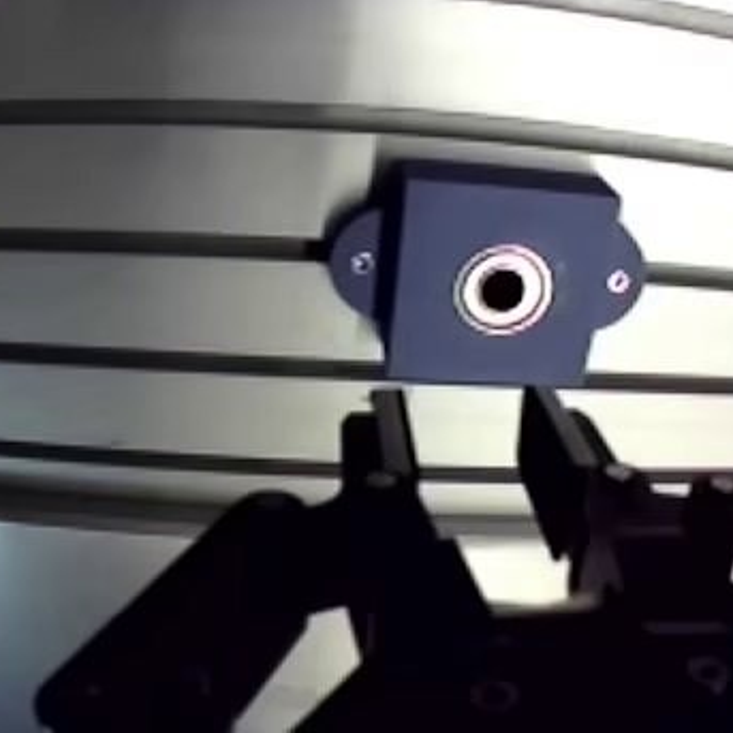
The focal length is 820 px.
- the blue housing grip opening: 0.079 m
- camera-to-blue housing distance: 0.268 m
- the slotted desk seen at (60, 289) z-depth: 0.307 m
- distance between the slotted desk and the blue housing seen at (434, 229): 0.144 m
